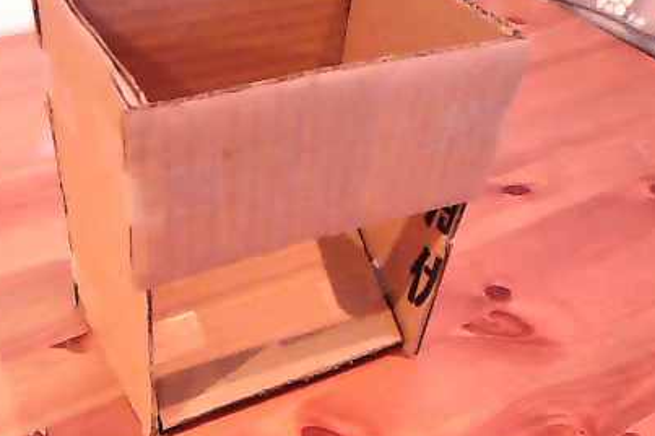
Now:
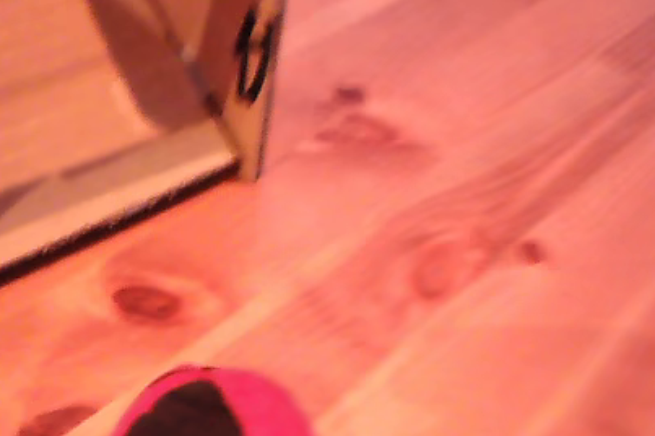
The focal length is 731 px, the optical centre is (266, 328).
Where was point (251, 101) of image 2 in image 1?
[417, 304]
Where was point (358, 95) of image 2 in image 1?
[504, 294]
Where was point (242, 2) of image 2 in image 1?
[421, 242]
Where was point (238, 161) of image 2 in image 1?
[402, 342]
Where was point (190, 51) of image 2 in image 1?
[378, 263]
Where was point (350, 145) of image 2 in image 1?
[492, 335]
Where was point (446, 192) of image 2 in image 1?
[565, 383]
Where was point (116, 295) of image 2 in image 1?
[303, 430]
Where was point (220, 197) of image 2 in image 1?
[385, 366]
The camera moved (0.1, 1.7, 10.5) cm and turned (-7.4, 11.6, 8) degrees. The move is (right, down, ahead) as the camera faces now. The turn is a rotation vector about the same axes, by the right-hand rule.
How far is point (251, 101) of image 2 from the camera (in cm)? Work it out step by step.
Match in image 1: (417, 304)
Lens distortion: small
Without the rotation = (417, 304) rotated by (7.4, -11.6, -8) degrees = (257, 200)
Shift in y = 200 - 101 = 99 px
Pixels from centre = 200 - 328 = -128 px
Depth = (focal length × move down - pixels from centre × move ahead) / shift = (731 × 1.7 - (-128) × 10.5) / 99 = (1242.7 - (-1344)) / 99 = 2586.7 / 99 = 26.1 cm
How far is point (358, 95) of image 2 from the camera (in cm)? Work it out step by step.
Match in image 1: (504, 294)
Lens distortion: small
Without the rotation = (504, 294) rotated by (7.4, -11.6, -8) degrees = (338, 180)
Shift in y = 180 - 95 = 85 px
Pixels from centre = 180 - 328 = -148 px
Depth = (focal length × move down - pixels from centre × move ahead) / shift = (731 × 1.7 - (-148) × 10.5) / 85 = (1242.7 - (-1554)) / 85 = 2796.7 / 85 = 32.9 cm
